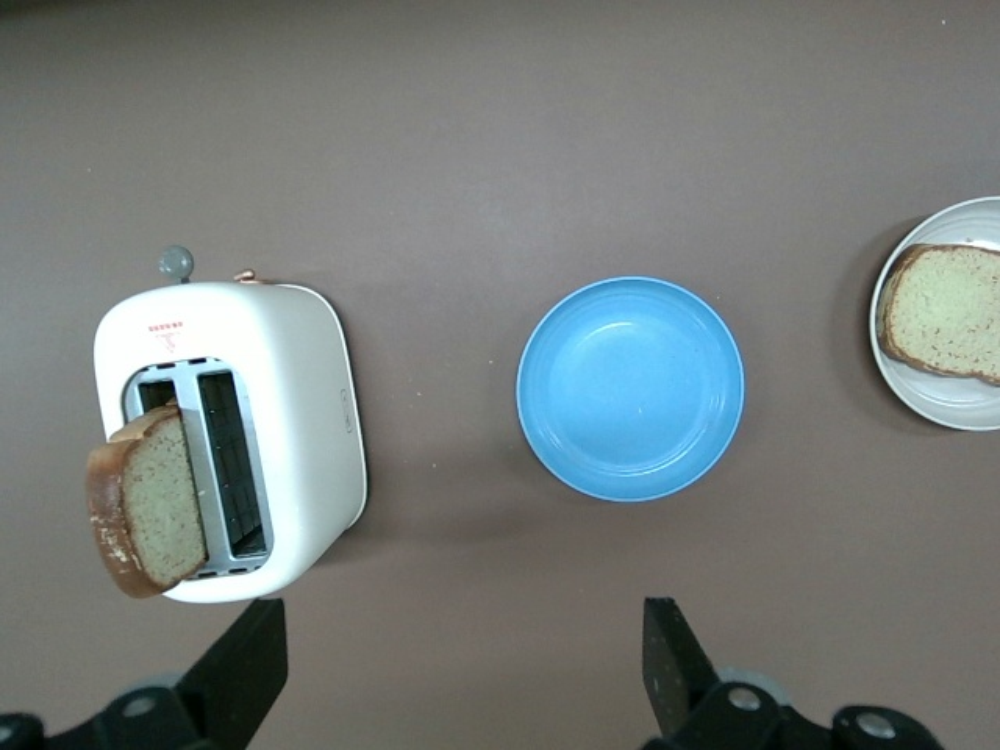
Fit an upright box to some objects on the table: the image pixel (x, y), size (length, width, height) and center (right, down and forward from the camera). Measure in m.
blue plate: [630, 389]; [0.194, 0.194, 0.018]; [0.114, 0.013, 0.542] m

